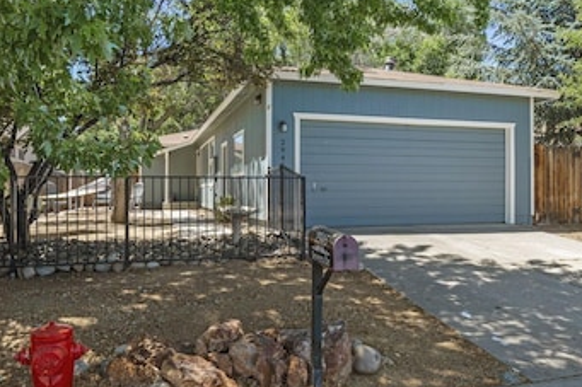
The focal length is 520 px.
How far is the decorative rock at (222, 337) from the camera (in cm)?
383.2
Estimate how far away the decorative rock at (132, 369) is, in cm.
348.4
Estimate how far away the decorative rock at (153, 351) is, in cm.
366.0
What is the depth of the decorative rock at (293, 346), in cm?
379.1
